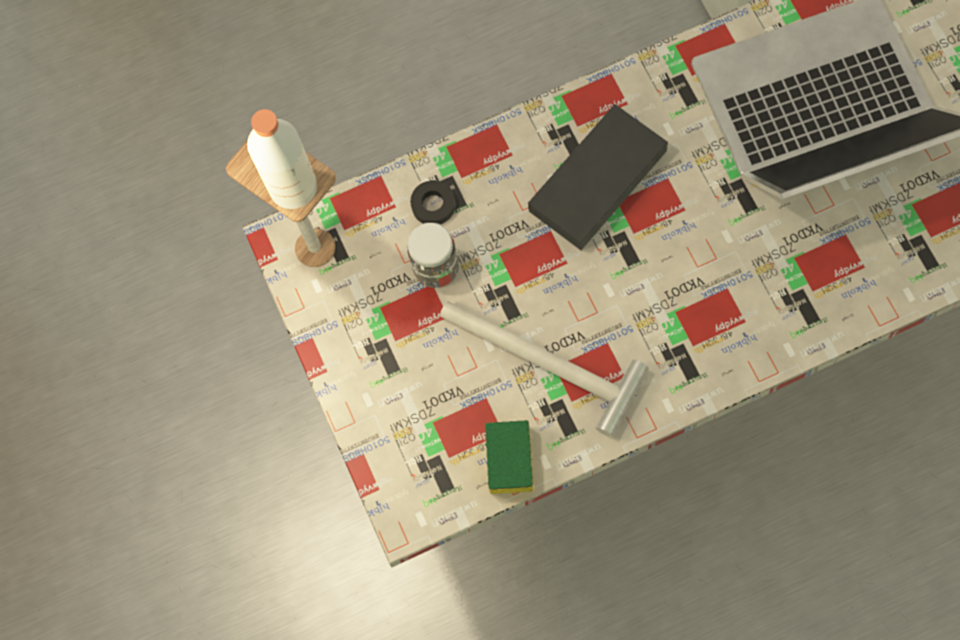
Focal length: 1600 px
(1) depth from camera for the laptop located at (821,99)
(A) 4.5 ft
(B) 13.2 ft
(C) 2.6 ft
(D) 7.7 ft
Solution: D
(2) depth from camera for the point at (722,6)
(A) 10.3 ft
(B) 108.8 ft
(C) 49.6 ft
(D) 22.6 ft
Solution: A
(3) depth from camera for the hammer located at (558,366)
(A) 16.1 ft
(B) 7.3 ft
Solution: B
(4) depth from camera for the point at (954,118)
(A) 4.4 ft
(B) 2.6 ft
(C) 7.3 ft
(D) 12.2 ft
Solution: C
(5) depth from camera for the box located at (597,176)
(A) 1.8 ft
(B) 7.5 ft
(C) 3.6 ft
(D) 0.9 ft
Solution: B
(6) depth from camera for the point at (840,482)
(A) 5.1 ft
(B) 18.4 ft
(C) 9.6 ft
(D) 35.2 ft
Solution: C
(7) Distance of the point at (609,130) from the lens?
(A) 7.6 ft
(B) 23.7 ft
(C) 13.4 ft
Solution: A
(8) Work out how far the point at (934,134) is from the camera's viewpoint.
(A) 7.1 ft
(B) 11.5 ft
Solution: A
